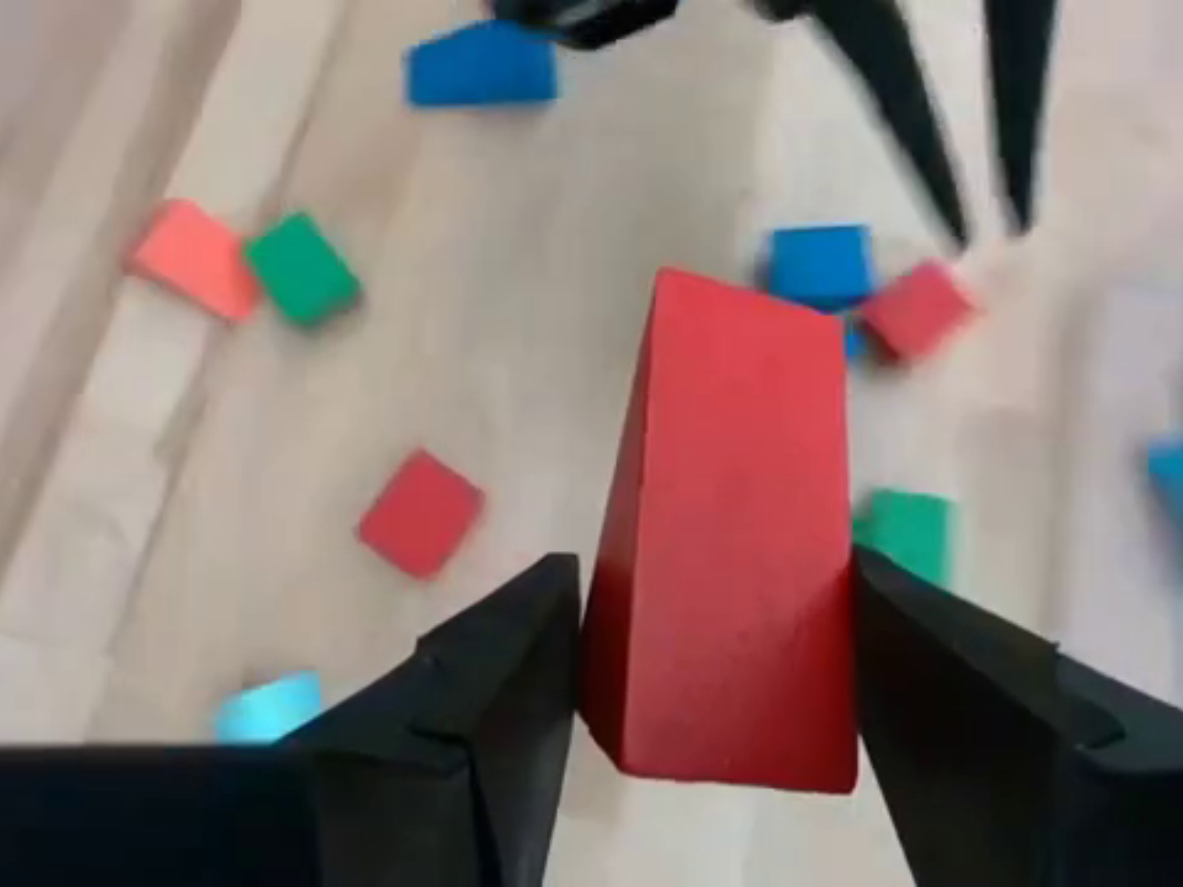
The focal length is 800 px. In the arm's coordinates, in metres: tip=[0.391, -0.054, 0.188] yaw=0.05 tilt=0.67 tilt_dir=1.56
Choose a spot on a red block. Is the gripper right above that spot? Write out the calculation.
Red block: at (715, 631)
Spot straight below the gripper: (721, 583)
Gap right in the image ≈ -0.002 m
Gap up in the image ≈ -0.008 m
Image right, in the arm's axes = (cos(yaw), sin(yaw)) = (cos(0.05), sin(0.05)) = (0.999, 0.050)
Image up, in the arm's axes = (-sin(yaw), cos(yaw)) = (-0.050, 0.999)
Move = gap right * image right + gap up * image up = -0.002 * (0.999, 0.050) + (-0.008) * (-0.050, 0.999) = (-0.002, -0.008) m
Target = tip + move = (0.391, -0.054) + (-0.002, -0.008) = (0.389, -0.062) m
Length of the move = sqrt((-0.002)^2 + (-0.008)^2) = 0.008 m
Lined up (within 0.02 m)? 0.008 < 0.02, so yes
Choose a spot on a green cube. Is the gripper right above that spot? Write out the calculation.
Green cube: at (309, 282)
Spot straight below the gripper: (721, 583)
Gap right in the image ≈ -0.128 m
Gap up in the image ≈ 0.135 m
Image right, in the arm's axes = (cos(yaw), sin(yaw)) = (cos(0.05), sin(0.05)) = (0.999, 0.050)
Image up, in the arm's axes = (-sin(yaw), cos(yaw)) = (-0.050, 0.999)
Move = gap right * image right + gap up * image up = -0.128 * (0.999, 0.050) + 0.135 * (-0.050, 0.999) = (-0.135, 0.128) m
Target = tip + move = (0.391, -0.054) + (-0.135, 0.128) = (0.256, 0.074) m
Length of the move = sqrt((-0.135)^2 + 0.128^2) = 0.186 m
Lined up (within 0.02 m)? 0.186 >= 0.02, so no
